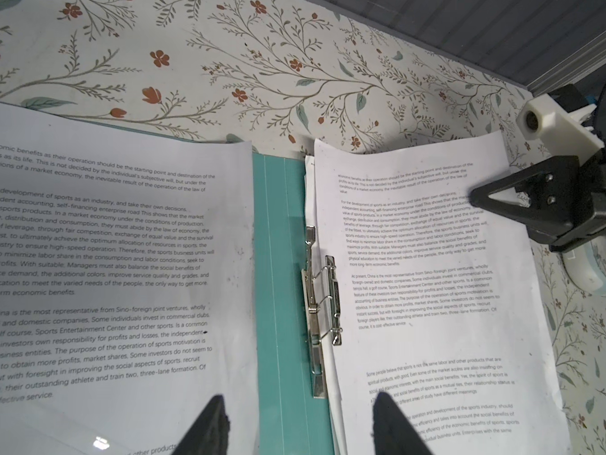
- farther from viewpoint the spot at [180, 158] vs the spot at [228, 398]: The spot at [180, 158].
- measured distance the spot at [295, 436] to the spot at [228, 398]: 6.4 cm.
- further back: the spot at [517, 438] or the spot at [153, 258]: The spot at [517, 438].
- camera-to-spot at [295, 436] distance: 22.3 cm.
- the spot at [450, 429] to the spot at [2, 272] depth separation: 8.3 cm.
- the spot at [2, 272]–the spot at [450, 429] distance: 34.9 cm.
